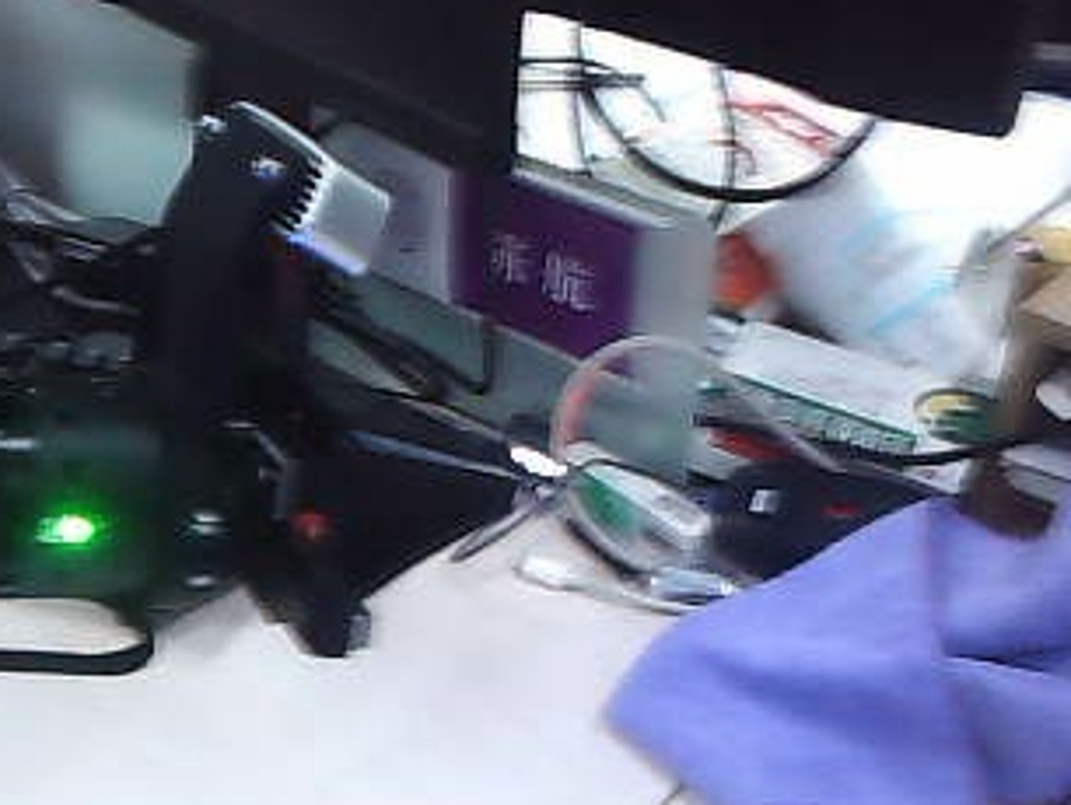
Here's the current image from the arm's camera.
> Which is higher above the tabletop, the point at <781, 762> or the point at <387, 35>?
The point at <387, 35>.
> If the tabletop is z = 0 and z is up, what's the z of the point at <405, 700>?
0.0 inches.
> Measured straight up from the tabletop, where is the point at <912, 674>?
1.8 inches.
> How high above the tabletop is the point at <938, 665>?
2.0 inches.
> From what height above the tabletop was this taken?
18.4 inches.
